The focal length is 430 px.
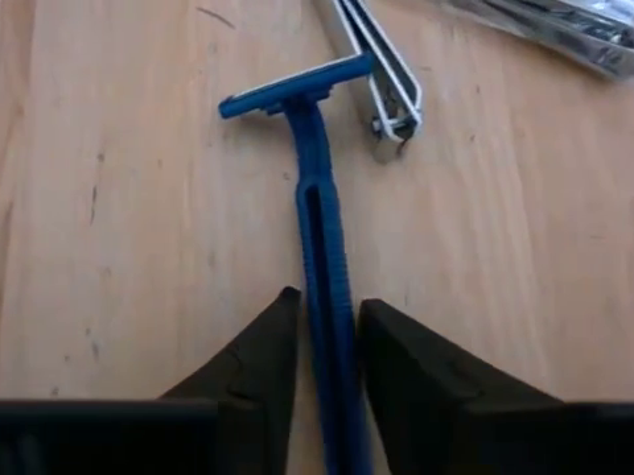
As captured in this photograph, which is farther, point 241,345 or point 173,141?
point 173,141

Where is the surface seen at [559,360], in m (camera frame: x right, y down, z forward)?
(0.056, 0.029, 0.103)

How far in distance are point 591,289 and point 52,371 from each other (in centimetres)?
12.5

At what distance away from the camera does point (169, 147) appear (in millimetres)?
101

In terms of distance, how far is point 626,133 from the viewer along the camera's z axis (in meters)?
0.117

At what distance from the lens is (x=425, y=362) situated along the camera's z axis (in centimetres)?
6.9

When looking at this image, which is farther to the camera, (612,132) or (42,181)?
(612,132)

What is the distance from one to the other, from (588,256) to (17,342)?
0.133 meters

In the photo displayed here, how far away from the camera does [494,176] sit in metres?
0.108

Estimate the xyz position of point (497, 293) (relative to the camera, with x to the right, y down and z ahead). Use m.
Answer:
(0.042, 0.013, 0.104)

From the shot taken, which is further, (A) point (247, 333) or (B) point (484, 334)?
(B) point (484, 334)

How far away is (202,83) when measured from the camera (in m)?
0.104

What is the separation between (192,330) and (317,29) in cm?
8.2

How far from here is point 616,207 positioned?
111 millimetres

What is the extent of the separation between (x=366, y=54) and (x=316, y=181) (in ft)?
0.101

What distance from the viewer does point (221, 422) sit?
0.036 meters

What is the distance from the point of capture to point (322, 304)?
95mm
